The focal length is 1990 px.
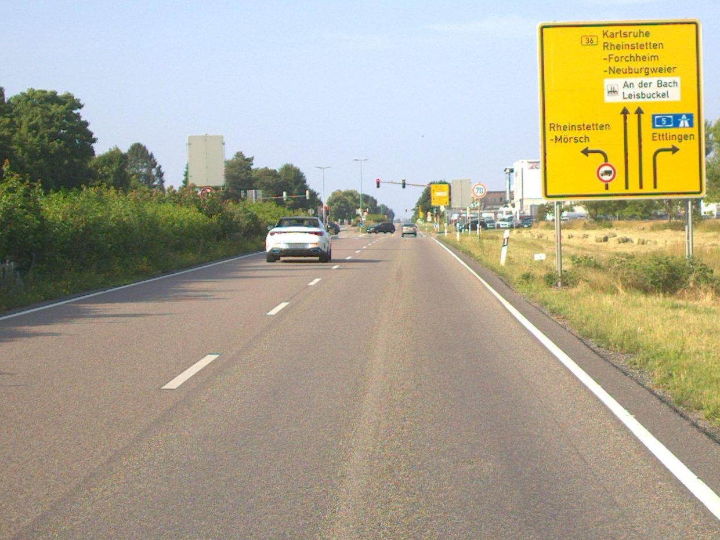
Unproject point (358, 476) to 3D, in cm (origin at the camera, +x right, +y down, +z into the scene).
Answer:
(-1, 117, 1133)

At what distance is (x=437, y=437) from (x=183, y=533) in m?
4.03

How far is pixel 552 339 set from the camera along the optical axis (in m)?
23.2

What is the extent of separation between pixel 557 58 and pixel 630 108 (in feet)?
5.29

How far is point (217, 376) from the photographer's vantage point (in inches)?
705

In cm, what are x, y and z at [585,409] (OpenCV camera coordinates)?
(172, 106, 1517)

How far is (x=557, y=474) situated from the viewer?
11.5 metres

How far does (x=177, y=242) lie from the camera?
4936cm

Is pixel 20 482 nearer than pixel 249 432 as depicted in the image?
Yes

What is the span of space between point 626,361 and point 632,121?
16369mm

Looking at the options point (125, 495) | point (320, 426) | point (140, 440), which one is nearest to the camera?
point (125, 495)

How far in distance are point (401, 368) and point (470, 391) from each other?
253 cm

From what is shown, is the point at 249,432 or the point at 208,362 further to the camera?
the point at 208,362

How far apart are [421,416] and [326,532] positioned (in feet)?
17.5

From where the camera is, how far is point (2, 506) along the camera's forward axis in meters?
10.2

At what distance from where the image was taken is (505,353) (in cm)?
2072

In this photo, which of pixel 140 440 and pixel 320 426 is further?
pixel 320 426

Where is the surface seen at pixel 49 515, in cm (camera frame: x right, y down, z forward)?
(-153, 121, 991)

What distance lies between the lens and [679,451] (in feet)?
40.8

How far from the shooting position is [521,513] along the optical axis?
33.2 ft

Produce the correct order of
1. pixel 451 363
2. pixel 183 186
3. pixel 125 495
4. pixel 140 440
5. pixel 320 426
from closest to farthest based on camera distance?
pixel 125 495, pixel 140 440, pixel 320 426, pixel 451 363, pixel 183 186

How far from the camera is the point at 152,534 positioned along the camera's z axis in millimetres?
9473

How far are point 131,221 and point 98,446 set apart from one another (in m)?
28.7
